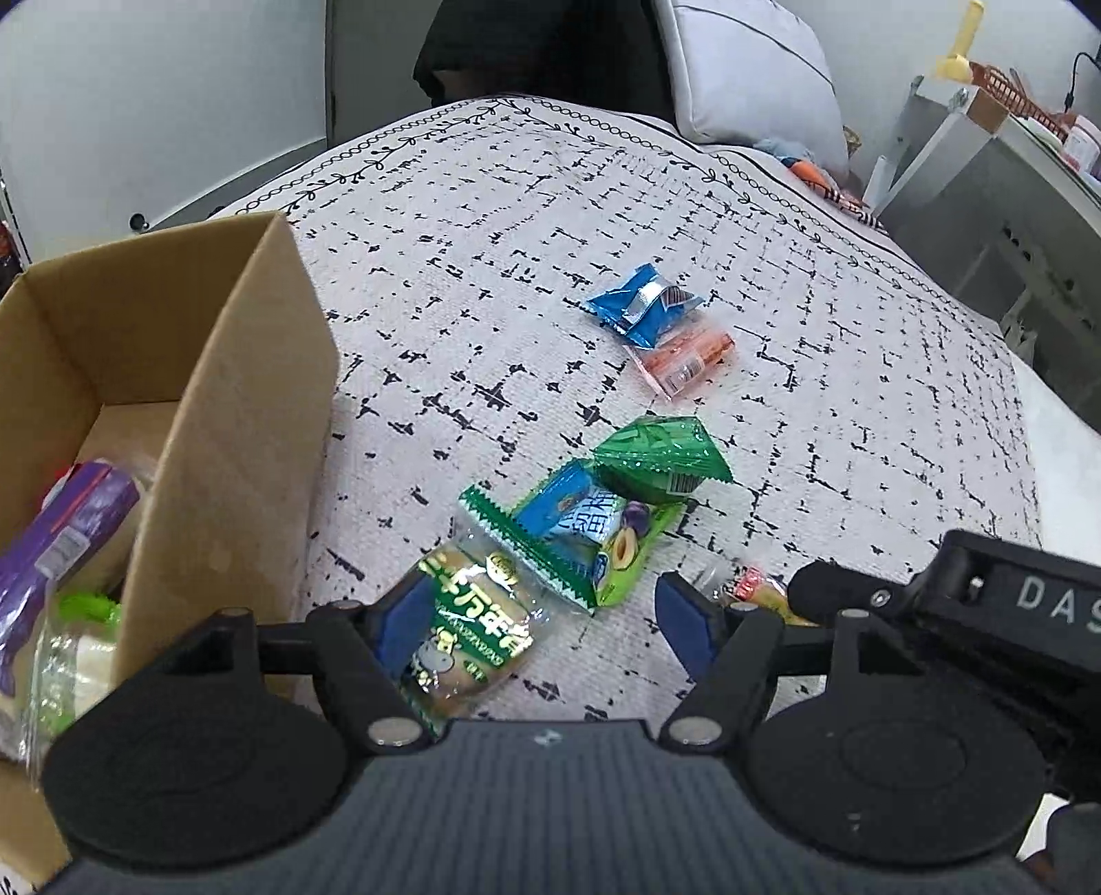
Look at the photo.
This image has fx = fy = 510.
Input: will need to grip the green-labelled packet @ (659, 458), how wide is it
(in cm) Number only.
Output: 4.2
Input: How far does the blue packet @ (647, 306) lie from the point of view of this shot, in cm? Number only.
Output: 25.1
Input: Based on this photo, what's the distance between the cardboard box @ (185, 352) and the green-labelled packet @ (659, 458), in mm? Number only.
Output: 197
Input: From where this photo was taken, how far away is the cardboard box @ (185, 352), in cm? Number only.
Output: 17.4
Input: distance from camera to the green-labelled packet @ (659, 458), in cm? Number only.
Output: 17.8
